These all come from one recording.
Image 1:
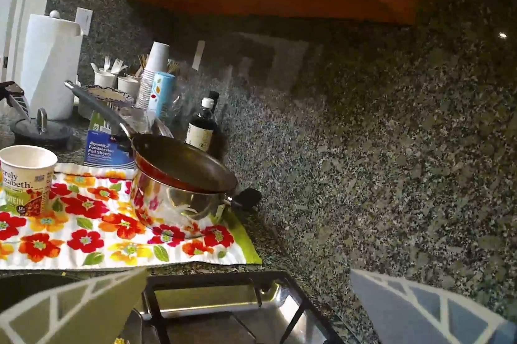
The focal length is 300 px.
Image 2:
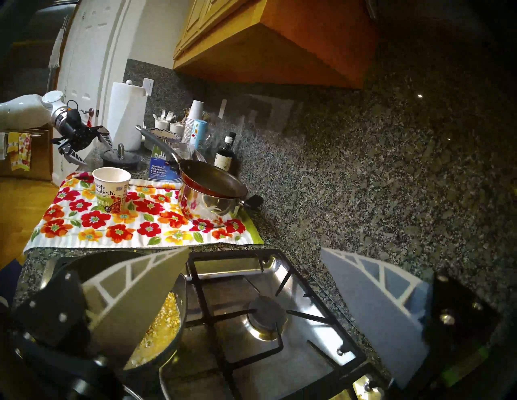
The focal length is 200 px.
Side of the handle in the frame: left.
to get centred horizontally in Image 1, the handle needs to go right.
